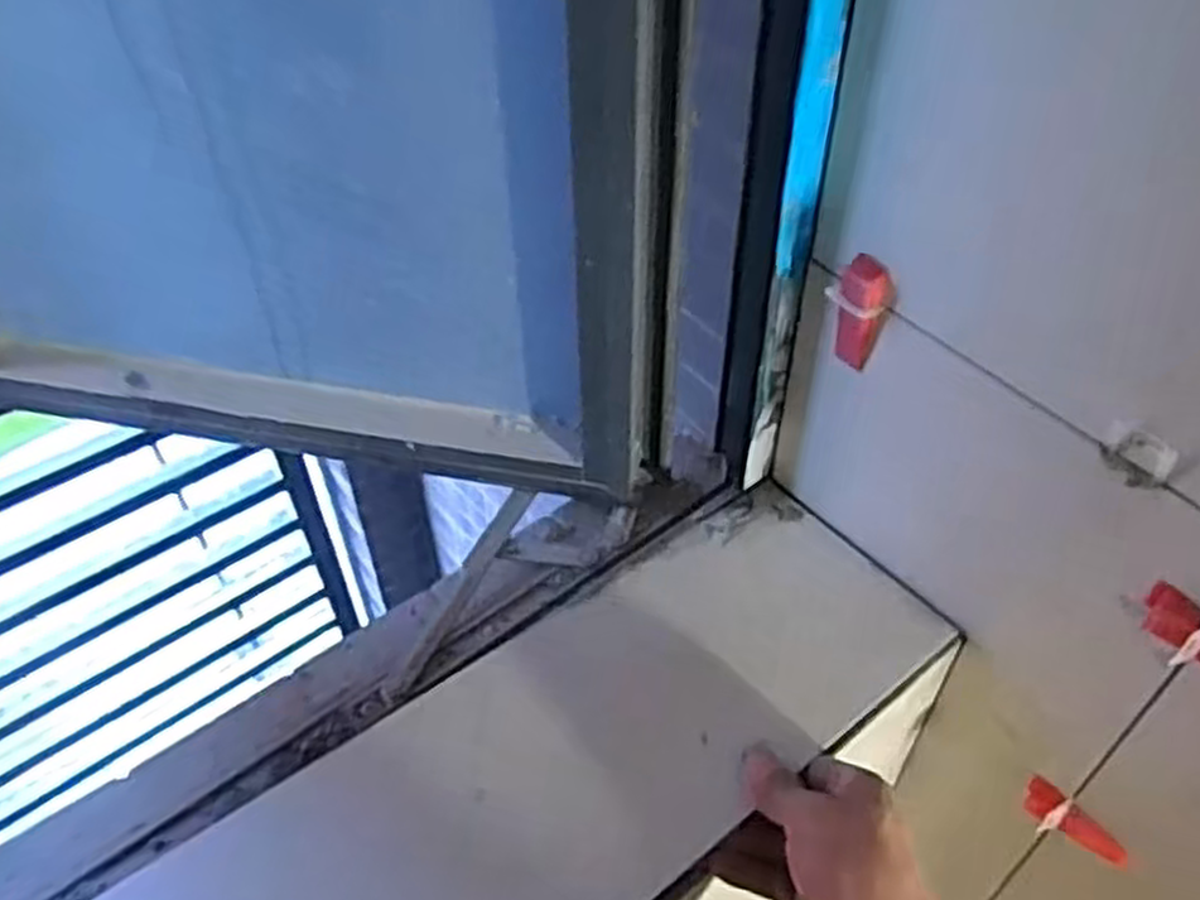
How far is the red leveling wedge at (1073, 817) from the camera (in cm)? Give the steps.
Edges: (1026, 784), (1123, 865)
Real size ≈ 8.0 cm
Size in the image = sqrt((1123 - 1026)^2 + (865 - 784)^2) = 126 px
Focal length ≈ 960 px
Depth = focal length * real size / size in the image = 960 * 8.0 / 126 = 61.0 cm
